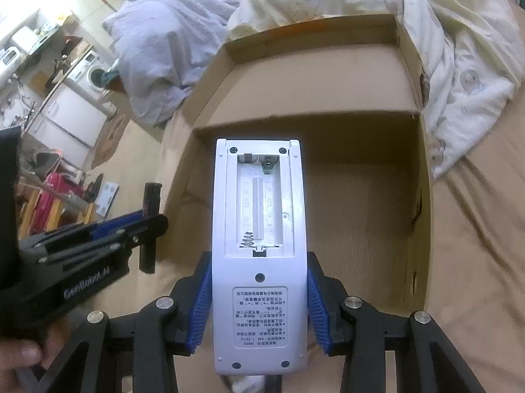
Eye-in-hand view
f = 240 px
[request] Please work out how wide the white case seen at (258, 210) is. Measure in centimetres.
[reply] 4.2
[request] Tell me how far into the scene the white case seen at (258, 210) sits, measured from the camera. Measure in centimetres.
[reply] 10.9
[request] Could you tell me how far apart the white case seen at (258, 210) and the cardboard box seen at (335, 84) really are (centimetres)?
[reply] 20.8
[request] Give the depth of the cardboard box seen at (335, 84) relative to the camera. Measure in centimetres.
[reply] 24.0
